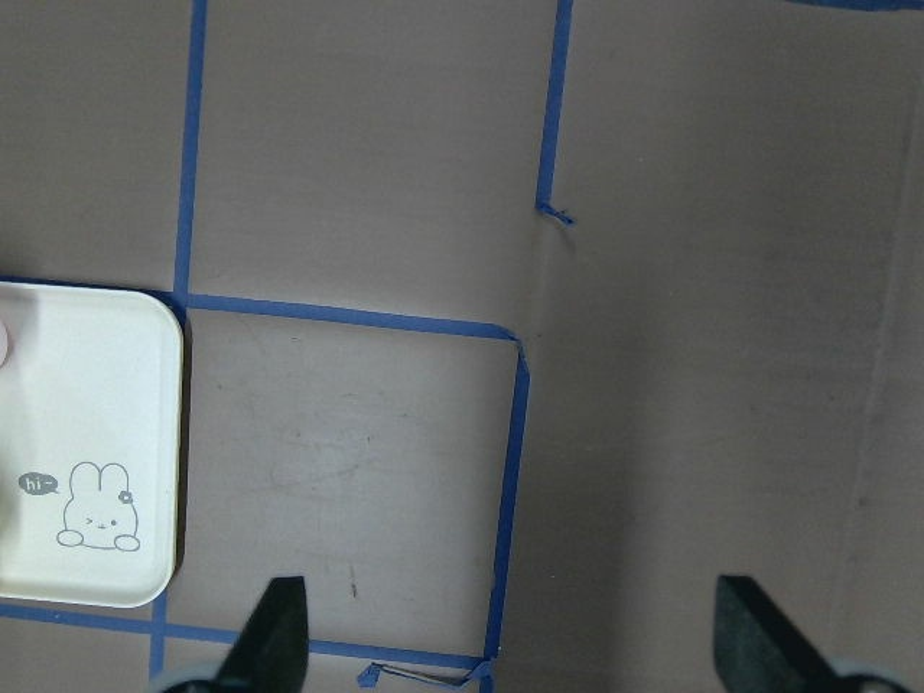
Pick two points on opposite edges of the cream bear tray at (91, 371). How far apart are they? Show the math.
True size: about 22.7 cm
Edges: (90, 289), (90, 604)
Size in the image = 604 - 289 = 315 px
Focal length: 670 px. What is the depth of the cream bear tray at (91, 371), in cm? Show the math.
Depth = focal length * true size / size in the image = 670 * 22.7 / 315 = 48.3 cm
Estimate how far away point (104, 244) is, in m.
0.46
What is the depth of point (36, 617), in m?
0.48
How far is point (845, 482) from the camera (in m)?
0.47
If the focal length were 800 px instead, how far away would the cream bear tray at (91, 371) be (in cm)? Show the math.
Depth = focal length * true size / size in the image = 800 * 22.7 / 315 = 57.7 cm
